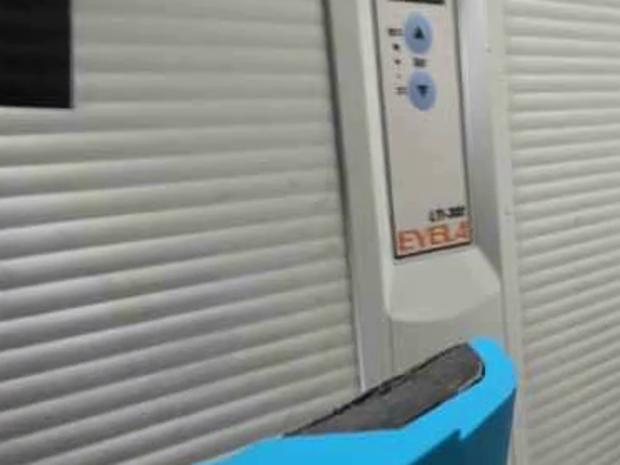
Let me check the distance from the surface at (422, 164) to the surface at (252, 105). In centimeters, please. -> 6.1 centimeters.
Depth estimate for the surface at (257, 322), please. In centimeters, please. -> 20.9 centimeters.
Please report the distance between the lens and the surface at (422, 164). In centimeters, please. -> 23.7 centimeters.
Which of these is closer to the viewer: the surface at (197, 94) or the surface at (387, 109)? -> The surface at (197, 94).
